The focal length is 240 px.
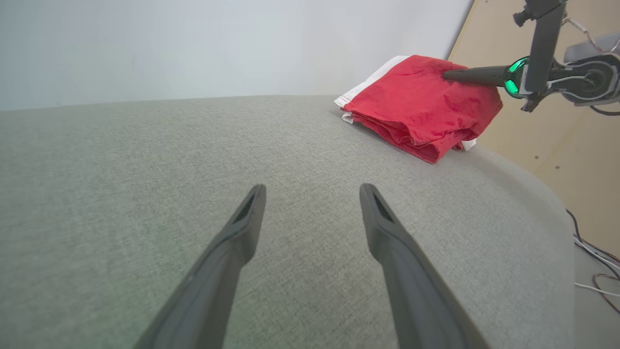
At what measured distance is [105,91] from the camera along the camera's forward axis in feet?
1.330

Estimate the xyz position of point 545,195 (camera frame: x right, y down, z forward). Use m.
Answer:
(0.335, 0.039, 0.320)

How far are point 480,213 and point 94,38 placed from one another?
58.9 cm

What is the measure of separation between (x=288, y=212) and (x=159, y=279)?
3.06 inches

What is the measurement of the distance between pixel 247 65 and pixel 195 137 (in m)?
0.402

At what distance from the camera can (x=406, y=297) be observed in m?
0.059

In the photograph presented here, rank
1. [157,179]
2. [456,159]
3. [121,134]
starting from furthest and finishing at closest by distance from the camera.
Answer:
[456,159] → [121,134] → [157,179]

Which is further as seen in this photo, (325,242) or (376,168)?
(376,168)

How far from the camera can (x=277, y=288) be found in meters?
0.113

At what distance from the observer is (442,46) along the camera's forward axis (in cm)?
104.7

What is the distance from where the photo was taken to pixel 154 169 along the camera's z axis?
0.528 feet

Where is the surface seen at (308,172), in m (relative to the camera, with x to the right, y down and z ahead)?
(-0.001, 0.004, 0.199)

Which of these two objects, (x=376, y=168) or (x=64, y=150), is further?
(x=376, y=168)

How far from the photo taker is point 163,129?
0.695 ft

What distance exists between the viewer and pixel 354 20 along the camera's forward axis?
2.223ft

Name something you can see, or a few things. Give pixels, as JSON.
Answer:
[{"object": "garment", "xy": [421, 111]}]

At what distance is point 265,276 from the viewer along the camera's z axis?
11.6 cm

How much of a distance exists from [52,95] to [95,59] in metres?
0.089
